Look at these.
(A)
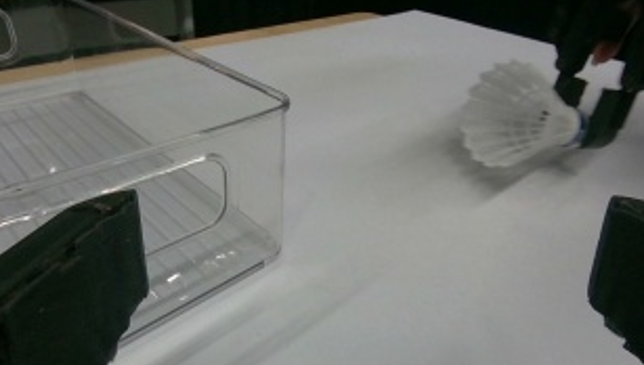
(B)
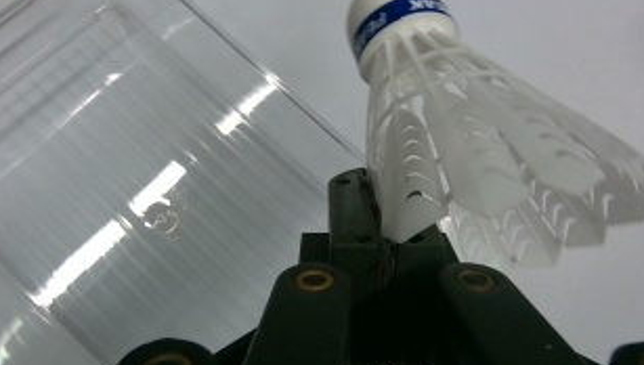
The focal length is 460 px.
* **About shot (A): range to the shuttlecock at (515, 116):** 11.5 in
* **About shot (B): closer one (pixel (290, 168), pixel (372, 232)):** pixel (372, 232)
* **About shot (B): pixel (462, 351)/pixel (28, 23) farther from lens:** pixel (28, 23)
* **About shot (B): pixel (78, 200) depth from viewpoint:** 10.0 in
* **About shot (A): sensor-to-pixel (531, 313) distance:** 7.8 in
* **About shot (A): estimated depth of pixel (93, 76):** 13.2 in
